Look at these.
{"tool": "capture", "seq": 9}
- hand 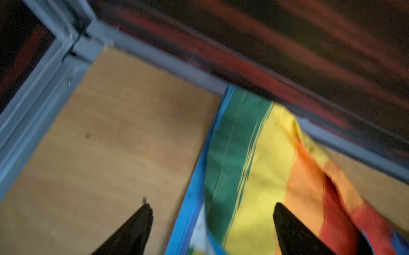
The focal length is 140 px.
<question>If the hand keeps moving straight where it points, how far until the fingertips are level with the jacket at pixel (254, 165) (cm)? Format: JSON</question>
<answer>{"answer_cm": 7.3}</answer>
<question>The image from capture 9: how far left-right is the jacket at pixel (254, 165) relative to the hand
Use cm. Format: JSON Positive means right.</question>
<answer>{"right_cm": 5.9}</answer>
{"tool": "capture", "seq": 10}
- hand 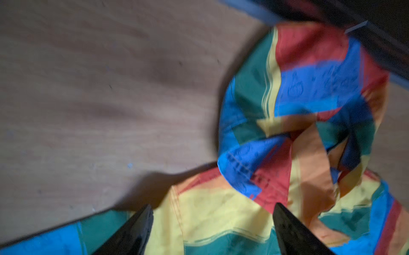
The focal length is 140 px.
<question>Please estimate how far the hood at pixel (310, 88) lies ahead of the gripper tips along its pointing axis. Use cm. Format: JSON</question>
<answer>{"answer_cm": 14.3}</answer>
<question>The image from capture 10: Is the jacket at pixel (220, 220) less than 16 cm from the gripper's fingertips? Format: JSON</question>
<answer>{"answer": true}</answer>
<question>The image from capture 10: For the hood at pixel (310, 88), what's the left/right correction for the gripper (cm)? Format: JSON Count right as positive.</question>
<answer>{"right_cm": 14.8}</answer>
